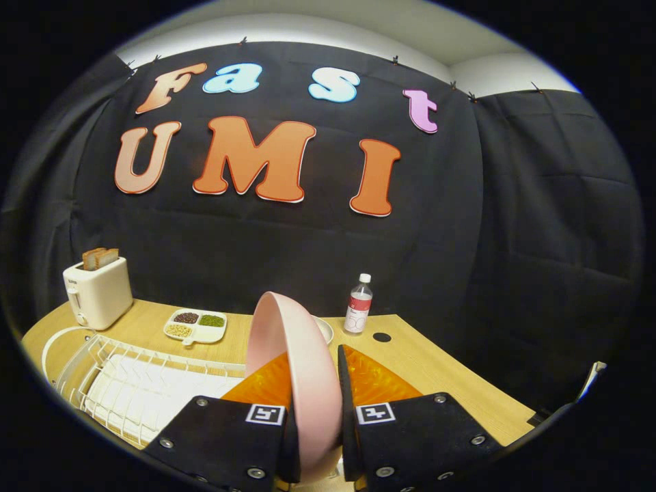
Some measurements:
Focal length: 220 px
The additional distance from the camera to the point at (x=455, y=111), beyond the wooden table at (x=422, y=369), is 33cm.
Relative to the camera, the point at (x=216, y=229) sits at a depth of 59cm.
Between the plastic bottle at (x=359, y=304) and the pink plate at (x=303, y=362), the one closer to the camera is the pink plate.
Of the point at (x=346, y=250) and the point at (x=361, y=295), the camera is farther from the point at (x=346, y=250).
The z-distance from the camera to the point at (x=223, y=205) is 59cm.
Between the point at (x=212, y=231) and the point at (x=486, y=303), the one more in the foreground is the point at (x=212, y=231).
